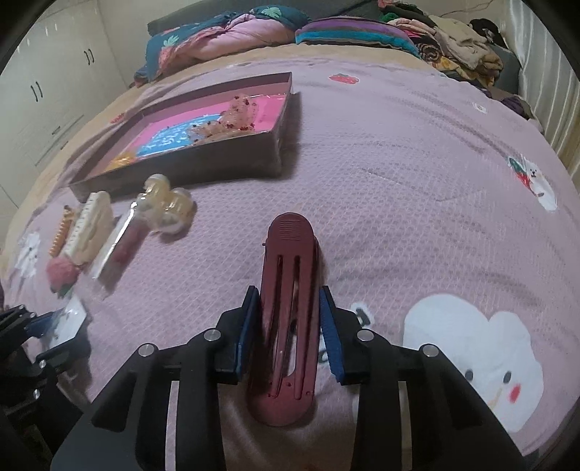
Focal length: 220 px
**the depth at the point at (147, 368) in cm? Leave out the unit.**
5.4

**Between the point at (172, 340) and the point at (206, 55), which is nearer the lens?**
point at (172, 340)

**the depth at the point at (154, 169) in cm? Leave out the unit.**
16.8

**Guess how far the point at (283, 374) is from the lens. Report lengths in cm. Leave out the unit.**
9.0

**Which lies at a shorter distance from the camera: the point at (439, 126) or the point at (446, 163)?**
point at (446, 163)

